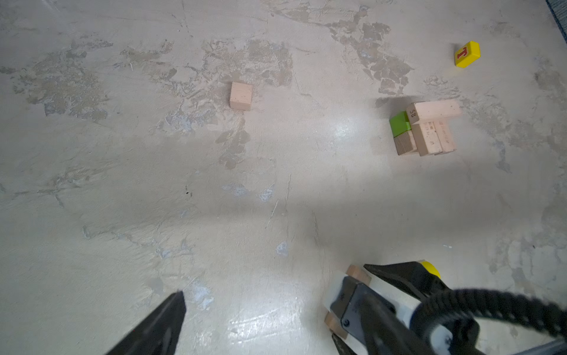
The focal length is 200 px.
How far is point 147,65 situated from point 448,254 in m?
0.515

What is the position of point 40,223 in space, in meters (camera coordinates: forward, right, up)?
(0.228, -0.267, -0.057)

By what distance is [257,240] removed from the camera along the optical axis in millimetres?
259

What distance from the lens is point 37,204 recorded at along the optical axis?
0.232 m

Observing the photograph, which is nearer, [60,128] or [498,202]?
[60,128]

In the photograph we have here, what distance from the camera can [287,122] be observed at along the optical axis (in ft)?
0.997

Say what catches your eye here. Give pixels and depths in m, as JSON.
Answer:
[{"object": "green brick", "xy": [399, 123], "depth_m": 0.314}]

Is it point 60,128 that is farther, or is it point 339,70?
point 339,70

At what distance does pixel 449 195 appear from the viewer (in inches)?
12.57

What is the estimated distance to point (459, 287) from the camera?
0.940 feet

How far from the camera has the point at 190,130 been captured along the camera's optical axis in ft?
0.914

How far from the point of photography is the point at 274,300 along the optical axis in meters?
0.246

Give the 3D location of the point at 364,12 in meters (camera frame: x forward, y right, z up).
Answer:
(0.383, 0.179, 0.286)

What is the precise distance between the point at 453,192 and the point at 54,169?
0.568 metres

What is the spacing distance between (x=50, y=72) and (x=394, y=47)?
549 mm

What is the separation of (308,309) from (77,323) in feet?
0.841

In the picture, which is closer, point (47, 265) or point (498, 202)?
point (47, 265)

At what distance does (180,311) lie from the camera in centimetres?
8.9
